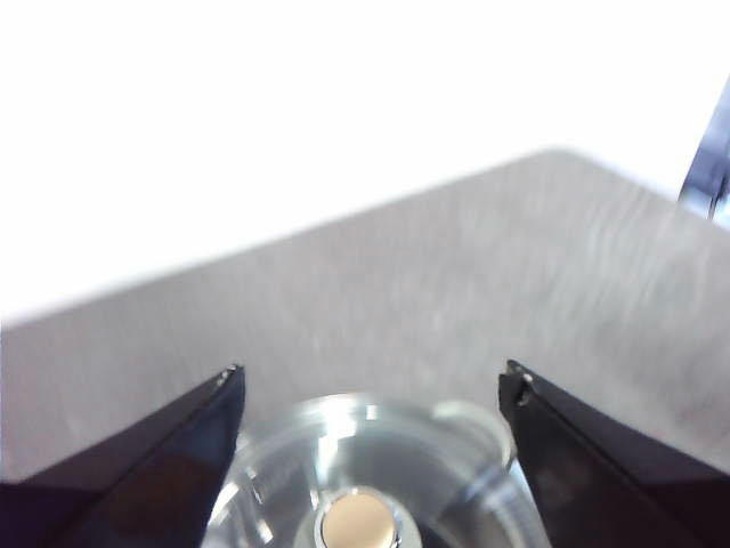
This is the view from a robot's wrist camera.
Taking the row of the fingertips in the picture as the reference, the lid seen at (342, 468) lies below it.
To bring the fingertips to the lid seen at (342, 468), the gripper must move 2.3 cm left, 19.5 cm down and 19.2 cm forward.
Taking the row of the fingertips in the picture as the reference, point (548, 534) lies below it.
